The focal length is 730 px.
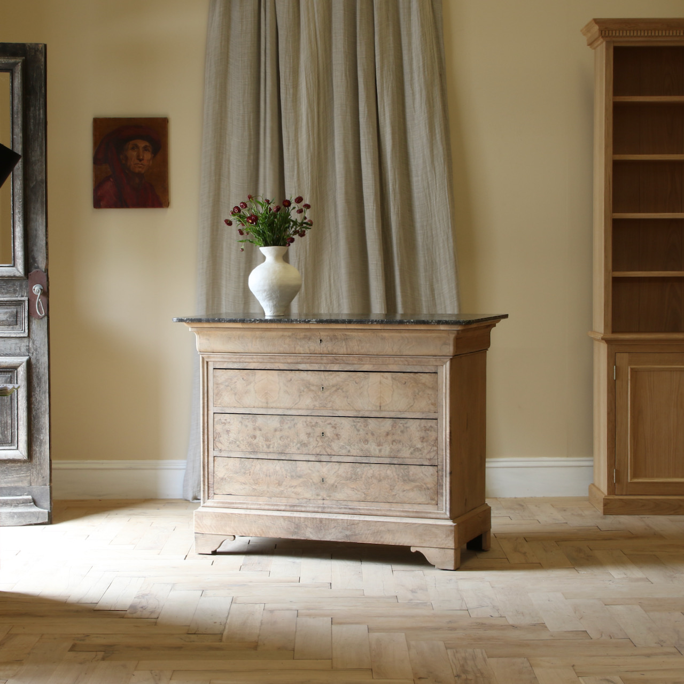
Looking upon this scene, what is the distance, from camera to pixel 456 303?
3537 mm

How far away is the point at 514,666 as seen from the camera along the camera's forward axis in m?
1.99

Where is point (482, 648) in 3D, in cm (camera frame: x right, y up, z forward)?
(40, -87, 209)

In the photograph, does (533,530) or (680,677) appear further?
(533,530)

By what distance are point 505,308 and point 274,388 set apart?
1.47 m

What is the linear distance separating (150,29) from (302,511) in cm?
252

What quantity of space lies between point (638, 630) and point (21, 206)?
2.95m

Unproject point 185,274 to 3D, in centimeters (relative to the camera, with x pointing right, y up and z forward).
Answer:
(-80, 34, 376)

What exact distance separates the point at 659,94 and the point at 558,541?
2208 mm

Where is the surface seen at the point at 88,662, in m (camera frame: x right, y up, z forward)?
(-0.70, -0.88, 2.02)

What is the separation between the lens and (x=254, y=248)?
12.0 ft

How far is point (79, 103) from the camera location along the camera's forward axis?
145 inches

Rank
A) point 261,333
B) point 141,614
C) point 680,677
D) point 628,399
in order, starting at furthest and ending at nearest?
point 628,399 > point 261,333 > point 141,614 > point 680,677

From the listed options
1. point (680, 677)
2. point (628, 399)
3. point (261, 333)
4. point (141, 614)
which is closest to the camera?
point (680, 677)

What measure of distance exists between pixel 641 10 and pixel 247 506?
3.02 metres

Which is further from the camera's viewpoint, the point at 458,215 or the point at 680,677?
the point at 458,215

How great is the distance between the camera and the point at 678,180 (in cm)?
358

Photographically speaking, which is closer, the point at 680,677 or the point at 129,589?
the point at 680,677

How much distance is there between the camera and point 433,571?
8.80ft

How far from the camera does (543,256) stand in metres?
3.70

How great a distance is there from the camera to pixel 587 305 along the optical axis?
3709 mm

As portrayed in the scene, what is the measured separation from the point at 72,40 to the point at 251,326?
78.7 inches

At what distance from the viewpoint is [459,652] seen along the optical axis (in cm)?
206
